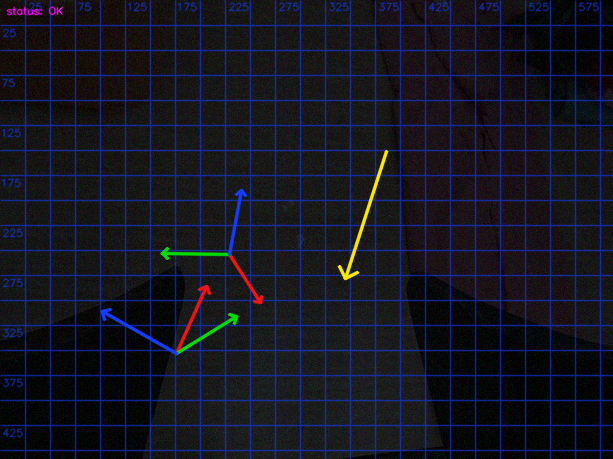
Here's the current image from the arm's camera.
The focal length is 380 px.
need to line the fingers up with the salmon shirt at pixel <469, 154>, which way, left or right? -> Right.
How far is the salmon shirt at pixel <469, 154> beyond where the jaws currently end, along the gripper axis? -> 32.6 cm.
